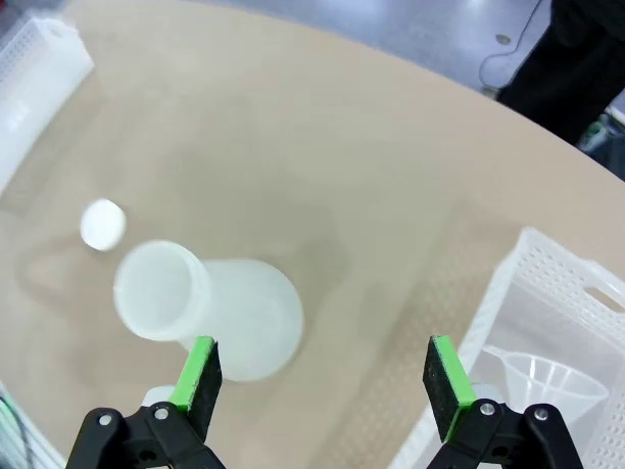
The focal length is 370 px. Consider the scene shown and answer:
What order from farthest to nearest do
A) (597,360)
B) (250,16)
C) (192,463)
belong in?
(250,16)
(597,360)
(192,463)

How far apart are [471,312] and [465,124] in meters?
0.197

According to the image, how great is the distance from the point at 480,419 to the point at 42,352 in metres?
0.449

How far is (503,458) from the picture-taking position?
0.269 ft

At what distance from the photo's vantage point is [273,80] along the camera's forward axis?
0.397m

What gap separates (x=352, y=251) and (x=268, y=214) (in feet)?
0.290

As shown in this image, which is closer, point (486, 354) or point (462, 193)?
point (486, 354)

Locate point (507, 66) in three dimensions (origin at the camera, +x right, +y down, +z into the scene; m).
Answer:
(0.865, -0.752, 1.368)

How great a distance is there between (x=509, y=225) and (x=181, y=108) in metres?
0.380

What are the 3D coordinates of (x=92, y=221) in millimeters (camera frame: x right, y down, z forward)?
(-245, -16, 361)

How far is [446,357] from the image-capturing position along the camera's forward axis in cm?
11.3

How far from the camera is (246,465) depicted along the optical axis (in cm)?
28.3

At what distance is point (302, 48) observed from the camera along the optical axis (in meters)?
0.409

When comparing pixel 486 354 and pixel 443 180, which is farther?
pixel 443 180

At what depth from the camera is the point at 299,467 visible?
0.278 metres

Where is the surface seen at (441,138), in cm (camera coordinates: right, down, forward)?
(13.3, -9.9, 35.6)

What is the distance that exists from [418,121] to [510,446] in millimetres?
340

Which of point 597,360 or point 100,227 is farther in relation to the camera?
point 100,227

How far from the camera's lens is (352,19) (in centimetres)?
153.6

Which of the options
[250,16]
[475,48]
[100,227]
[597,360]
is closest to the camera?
[597,360]

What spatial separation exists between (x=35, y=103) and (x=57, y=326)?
1.017ft

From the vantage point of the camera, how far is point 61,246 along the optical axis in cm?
36.8

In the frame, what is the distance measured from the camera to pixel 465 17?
1487 millimetres
